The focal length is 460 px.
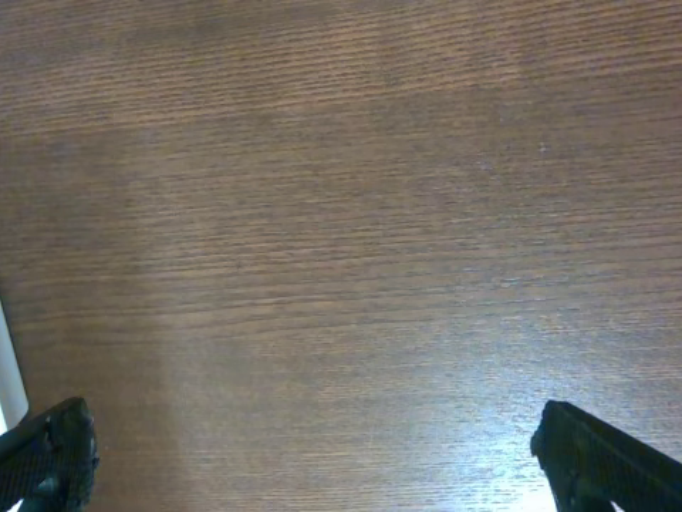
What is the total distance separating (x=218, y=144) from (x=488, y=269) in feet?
0.453

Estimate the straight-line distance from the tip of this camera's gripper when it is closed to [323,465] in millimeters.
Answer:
156

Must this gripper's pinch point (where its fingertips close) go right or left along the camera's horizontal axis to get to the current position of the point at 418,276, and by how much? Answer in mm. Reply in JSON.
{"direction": "right", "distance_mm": 42}

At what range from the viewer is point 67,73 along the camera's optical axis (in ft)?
0.682

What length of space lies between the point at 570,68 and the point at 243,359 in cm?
19.9

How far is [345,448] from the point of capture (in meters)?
0.231

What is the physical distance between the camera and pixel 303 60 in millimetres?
205

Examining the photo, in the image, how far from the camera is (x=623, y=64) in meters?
0.204

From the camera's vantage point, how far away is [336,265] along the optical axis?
218mm

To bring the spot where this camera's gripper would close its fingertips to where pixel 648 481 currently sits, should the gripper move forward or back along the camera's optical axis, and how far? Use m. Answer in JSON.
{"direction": "back", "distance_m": 0.027}

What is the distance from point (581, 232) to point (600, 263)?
17mm

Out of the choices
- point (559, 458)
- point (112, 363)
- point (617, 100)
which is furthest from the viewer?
point (112, 363)

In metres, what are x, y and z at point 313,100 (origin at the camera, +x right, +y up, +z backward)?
(-0.013, 0.070, -0.208)

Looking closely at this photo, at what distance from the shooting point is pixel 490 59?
0.204m

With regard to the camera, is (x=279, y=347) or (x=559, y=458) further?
(x=279, y=347)

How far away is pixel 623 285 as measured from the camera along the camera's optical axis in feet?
0.714

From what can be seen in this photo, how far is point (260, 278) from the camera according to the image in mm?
220

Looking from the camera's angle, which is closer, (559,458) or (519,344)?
(559,458)

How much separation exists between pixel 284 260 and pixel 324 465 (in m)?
0.106

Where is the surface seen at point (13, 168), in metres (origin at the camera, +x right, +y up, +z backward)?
(-0.160, 0.043, -0.214)

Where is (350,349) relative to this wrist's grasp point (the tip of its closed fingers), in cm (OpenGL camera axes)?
(1.0, -1.1, -12.9)

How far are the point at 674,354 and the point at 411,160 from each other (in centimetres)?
15.2

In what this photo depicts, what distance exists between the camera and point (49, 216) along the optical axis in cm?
21.7

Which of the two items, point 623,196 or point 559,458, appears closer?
point 559,458

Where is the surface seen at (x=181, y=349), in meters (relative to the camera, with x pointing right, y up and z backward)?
(-0.080, -0.046, -0.226)

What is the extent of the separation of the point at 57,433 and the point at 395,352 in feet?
0.539

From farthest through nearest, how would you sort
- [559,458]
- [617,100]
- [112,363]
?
[112,363] → [617,100] → [559,458]
